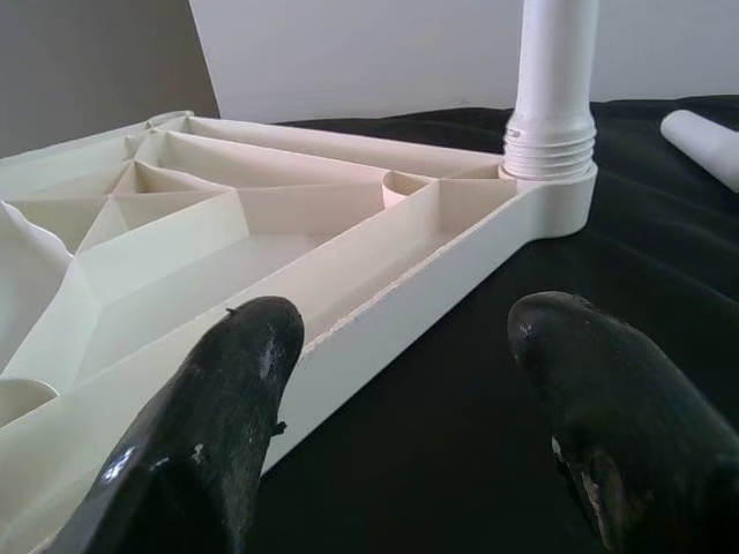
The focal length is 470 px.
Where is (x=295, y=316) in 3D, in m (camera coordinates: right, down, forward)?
(-0.016, 0.010, 0.099)

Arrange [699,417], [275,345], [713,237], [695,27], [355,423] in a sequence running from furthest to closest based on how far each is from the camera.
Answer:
[695,27], [713,237], [355,423], [275,345], [699,417]

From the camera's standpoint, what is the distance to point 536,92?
9.50 inches

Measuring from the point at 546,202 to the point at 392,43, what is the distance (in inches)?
14.78

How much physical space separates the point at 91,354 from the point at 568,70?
0.265 m

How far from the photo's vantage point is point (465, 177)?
265 millimetres

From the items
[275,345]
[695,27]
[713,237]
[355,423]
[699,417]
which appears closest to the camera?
[699,417]

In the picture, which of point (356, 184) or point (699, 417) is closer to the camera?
point (699, 417)

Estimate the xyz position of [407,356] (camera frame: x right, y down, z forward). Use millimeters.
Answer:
(15, 36, 193)

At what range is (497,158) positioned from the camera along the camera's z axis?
0.877 feet

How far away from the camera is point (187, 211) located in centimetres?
26.6

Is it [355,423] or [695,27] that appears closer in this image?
[355,423]

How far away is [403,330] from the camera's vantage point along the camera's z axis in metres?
0.184

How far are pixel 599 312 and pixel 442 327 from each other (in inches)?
5.01

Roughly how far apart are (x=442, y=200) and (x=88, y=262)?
186 mm

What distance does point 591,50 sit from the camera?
23.2 centimetres

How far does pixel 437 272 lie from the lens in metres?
0.185

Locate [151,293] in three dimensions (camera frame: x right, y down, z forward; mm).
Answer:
(-118, 13, 247)

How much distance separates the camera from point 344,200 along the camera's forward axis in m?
0.276

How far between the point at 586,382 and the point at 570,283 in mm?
169

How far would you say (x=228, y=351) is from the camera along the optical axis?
73 millimetres

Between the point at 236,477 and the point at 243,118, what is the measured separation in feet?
2.111

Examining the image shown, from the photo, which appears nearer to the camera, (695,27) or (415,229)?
(415,229)
